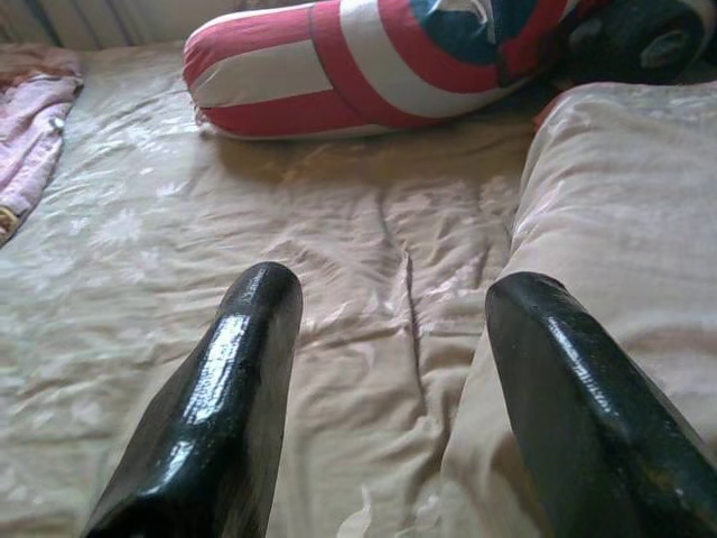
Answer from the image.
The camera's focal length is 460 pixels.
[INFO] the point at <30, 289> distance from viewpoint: 0.577 metres
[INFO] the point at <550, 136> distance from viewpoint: 0.566 metres
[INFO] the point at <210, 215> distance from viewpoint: 0.663 metres
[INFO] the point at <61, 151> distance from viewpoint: 0.849 metres
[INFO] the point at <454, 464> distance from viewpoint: 0.337 metres
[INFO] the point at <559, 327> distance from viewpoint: 0.074 metres
